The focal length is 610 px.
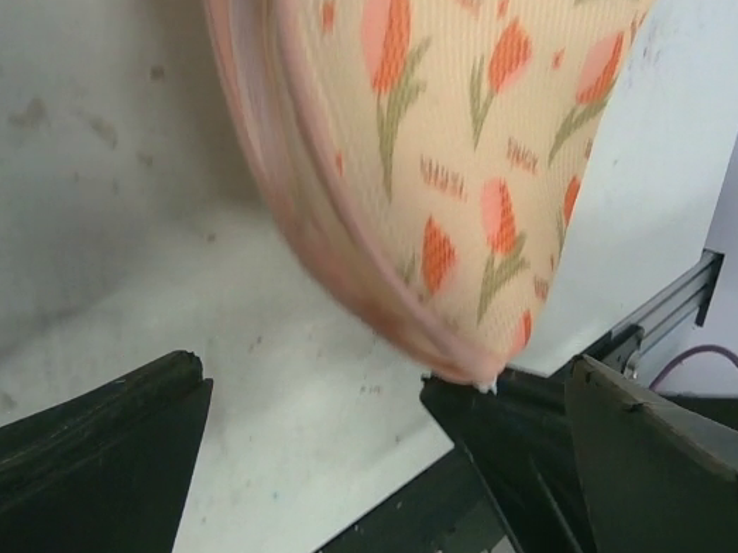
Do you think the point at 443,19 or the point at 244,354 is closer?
the point at 443,19

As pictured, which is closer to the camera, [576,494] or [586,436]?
[586,436]

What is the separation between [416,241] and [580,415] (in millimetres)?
59

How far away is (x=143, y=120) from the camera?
165 mm

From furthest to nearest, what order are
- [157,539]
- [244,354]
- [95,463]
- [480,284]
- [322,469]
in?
[322,469] > [244,354] > [480,284] > [157,539] > [95,463]

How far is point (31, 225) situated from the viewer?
0.15 metres

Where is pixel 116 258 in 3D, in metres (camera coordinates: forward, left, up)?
(0.172, 0.069, 0.005)

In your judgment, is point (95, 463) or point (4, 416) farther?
point (4, 416)

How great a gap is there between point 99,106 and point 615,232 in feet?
1.20

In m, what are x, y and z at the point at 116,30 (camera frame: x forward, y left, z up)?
(0.153, 0.061, 0.060)

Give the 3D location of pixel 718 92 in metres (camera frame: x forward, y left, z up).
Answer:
(0.481, -0.284, 0.149)

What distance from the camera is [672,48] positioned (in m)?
0.39

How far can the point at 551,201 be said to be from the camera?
0.22 metres

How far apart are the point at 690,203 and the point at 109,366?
0.51 m

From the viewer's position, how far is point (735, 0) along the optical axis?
439 millimetres

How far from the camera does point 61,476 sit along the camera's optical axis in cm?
8.9

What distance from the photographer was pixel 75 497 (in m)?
0.09

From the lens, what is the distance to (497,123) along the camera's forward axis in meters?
0.19

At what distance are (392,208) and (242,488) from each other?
145 mm

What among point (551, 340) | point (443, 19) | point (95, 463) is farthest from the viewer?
point (551, 340)

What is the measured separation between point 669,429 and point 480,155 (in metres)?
0.12

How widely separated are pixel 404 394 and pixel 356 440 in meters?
0.03

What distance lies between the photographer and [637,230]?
1.499 feet
